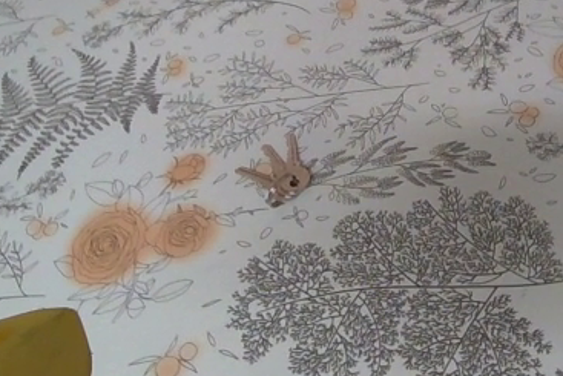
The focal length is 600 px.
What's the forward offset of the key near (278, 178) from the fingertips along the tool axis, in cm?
Approx. 20.3 centimeters
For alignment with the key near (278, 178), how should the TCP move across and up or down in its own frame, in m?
0.044 meters left, 0.099 meters down
